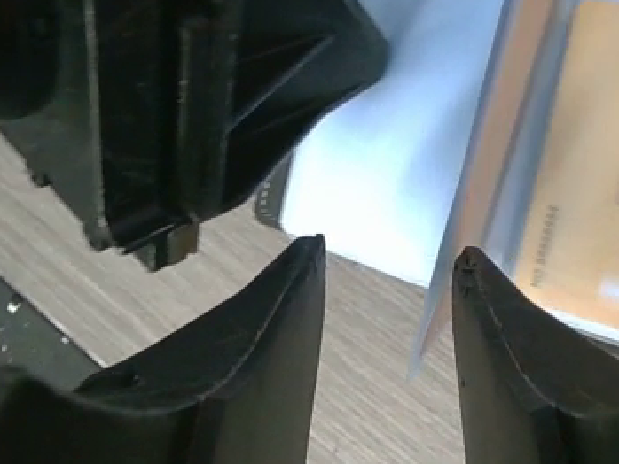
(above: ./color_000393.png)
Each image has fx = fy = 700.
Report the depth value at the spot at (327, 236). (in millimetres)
220 millimetres, roughly.

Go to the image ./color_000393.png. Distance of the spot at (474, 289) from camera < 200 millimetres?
Yes

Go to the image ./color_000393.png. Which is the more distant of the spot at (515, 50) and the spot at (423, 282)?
The spot at (423, 282) is further.

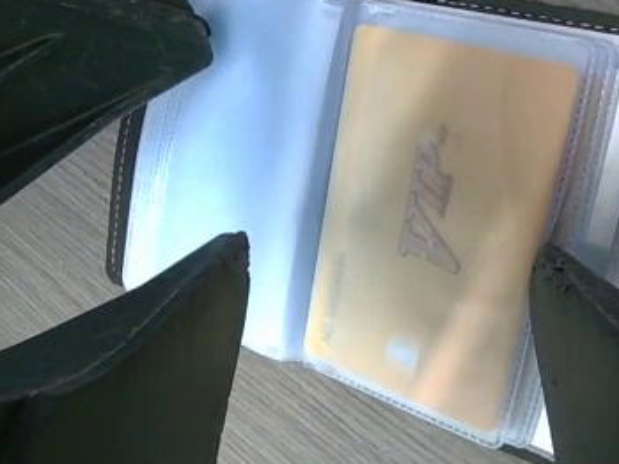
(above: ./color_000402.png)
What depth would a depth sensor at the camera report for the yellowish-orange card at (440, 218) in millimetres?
Its depth is about 154 millimetres.

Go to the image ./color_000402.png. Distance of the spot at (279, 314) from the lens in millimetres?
About 184 millimetres from the camera.

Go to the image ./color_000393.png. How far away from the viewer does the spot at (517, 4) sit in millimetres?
Approximately 169 millimetres.

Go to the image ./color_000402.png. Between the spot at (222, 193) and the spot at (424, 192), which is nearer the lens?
The nearer one is the spot at (424, 192).

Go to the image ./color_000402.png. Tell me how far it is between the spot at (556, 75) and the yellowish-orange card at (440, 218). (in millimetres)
The distance is about 40 millimetres.

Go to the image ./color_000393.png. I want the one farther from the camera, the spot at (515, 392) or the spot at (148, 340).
My answer is the spot at (148, 340).

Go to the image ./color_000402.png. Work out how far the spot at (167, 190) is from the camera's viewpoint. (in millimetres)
Roughly 202 millimetres from the viewpoint.

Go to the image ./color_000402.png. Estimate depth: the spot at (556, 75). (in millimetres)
Roughly 135 millimetres.

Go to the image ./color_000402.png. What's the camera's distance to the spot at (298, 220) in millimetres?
Approximately 175 millimetres.

